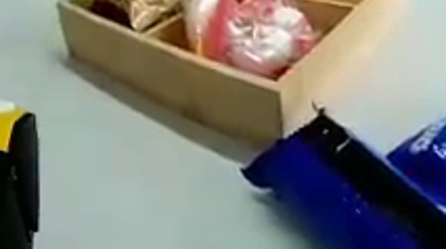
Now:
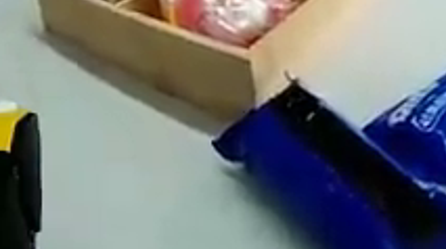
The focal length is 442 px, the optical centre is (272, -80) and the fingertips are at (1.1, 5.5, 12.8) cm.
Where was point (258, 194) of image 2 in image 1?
[287, 219]
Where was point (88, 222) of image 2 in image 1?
[106, 237]
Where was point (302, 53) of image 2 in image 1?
[327, 83]
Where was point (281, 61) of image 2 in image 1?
[308, 92]
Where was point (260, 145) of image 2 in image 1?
[289, 172]
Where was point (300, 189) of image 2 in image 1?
[328, 214]
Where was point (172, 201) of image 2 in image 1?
[198, 225]
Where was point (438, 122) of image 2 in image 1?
out of view
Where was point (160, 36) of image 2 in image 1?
[188, 67]
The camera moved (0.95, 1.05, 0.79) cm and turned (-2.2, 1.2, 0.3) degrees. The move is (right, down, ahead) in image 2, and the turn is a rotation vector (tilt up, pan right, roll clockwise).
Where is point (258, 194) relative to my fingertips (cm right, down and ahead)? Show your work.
Match in image 1: (287, 219)
Lens distortion: too large to triangulate
Estimated depth ≈ 16.3 cm
Right of the camera ≈ -0.6 cm
Down from the camera ≈ 11.8 cm
From the fingertips = (right, down, depth) - fingertips = (-0.6, 11.8, 16.3) - (1.1, 5.5, 12.8) = (-1.7, 6.3, 3.5) cm
Would the fingertips close on that exact spot? no
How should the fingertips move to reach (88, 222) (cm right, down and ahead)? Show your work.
Match in image 1: (106, 237)
Lens distortion: too large to triangulate
Estimated depth ≈ 14.4 cm
Right of the camera ≈ -7.9 cm
Down from the camera ≈ 13.0 cm
From the fingertips = (right, down, depth) - fingertips = (-7.9, 13.0, 14.4) - (1.1, 5.5, 12.8) = (-9.0, 7.5, 1.6) cm
Would the fingertips close on that exact spot? no
